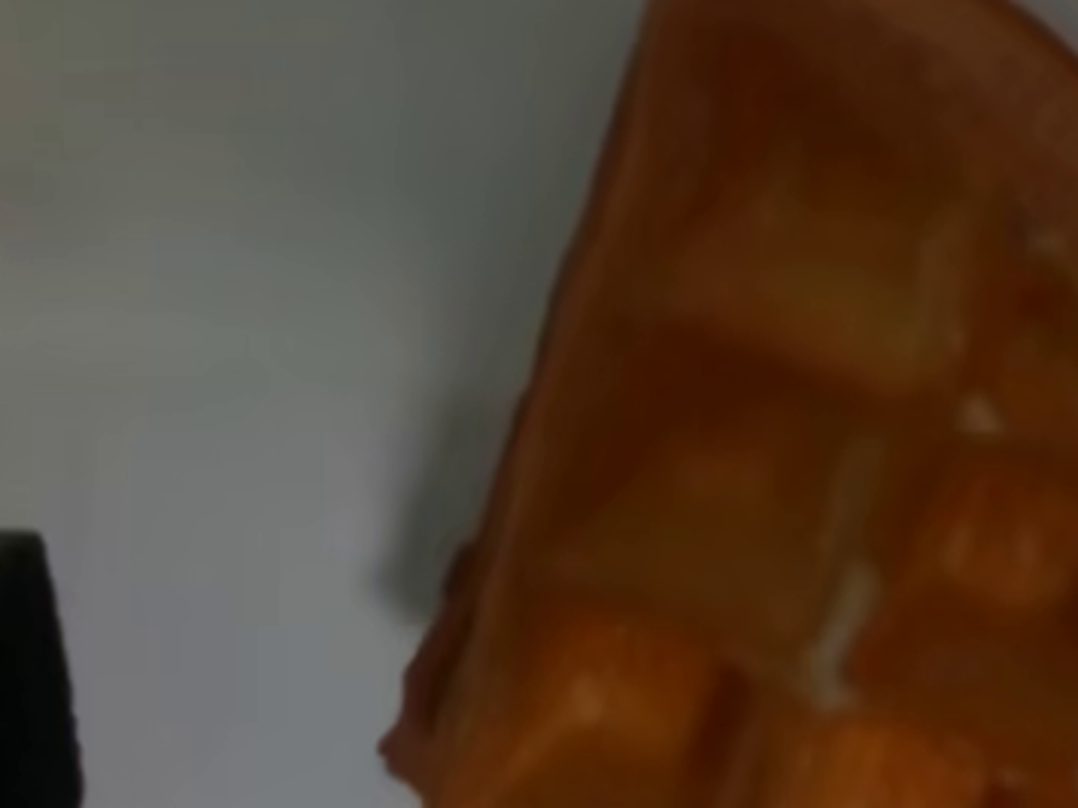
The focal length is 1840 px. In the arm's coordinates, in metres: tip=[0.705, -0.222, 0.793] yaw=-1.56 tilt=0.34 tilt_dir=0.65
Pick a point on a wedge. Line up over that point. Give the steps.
Wedge: at (933, 523)
Going straight down, the gripper lands at: (874, 602)
Offset right in the image ≈ 0.004 m
Offset up in the image ≈ 0.006 m
Image right, in the arm's axes = (cos(yaw), sin(yaw)) = (cos(-1.56), sin(-1.56)) = (0.011, -1.000)
Image up, in the arm's axes = (-sin(yaw), cos(yaw)) = (1.000, 0.011)
Move = offset right × image right + offset up × image up = 0.004 × (0.011, -1.000) + 0.006 × (1.000, 0.011) = (0.006, -0.004) m
Target = tip + move = (0.705, -0.222) + (0.006, -0.004) = (0.711, -0.226) m
Distance to move = √(0.006² + (-0.004)²) = 0.007 m
Lined up before moving (within 0.02 m)? 0.007 < 0.02, so yes
